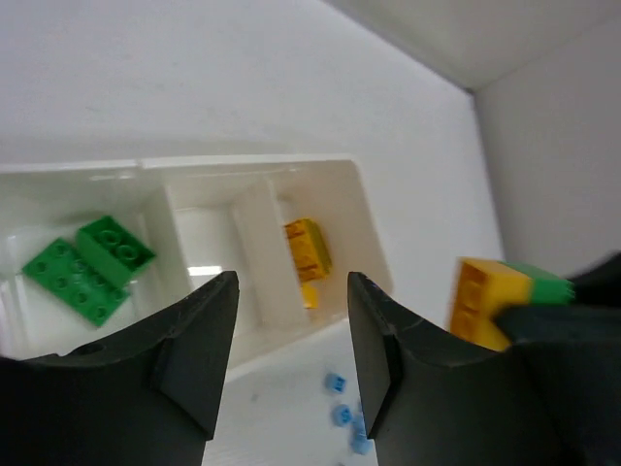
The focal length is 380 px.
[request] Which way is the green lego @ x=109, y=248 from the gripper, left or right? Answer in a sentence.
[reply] From the hand's current position, the green lego @ x=109, y=248 is to the left.
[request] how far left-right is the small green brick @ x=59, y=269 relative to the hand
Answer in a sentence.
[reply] Laterally, the small green brick @ x=59, y=269 lies away from the gripper tips by 6.5 in to the left.
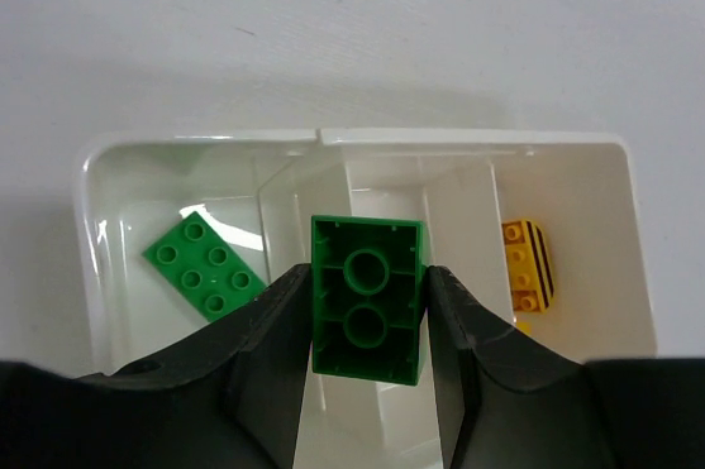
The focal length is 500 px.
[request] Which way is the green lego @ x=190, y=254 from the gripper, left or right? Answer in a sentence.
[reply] From the hand's current position, the green lego @ x=190, y=254 is to the left.
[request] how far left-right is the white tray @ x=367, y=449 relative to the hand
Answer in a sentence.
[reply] Laterally, the white tray @ x=367, y=449 lies away from the gripper tips by 0.3 in to the left.
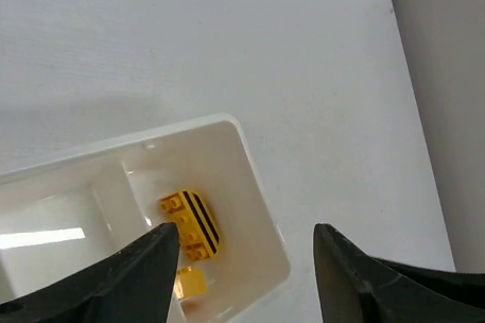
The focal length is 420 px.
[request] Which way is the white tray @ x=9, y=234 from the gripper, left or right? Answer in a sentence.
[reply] From the hand's current position, the white tray @ x=9, y=234 is to the left.
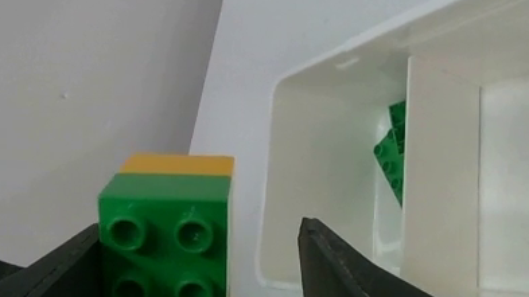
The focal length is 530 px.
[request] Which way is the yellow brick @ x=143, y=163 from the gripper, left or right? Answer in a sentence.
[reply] From the hand's current position, the yellow brick @ x=143, y=163 is to the left.
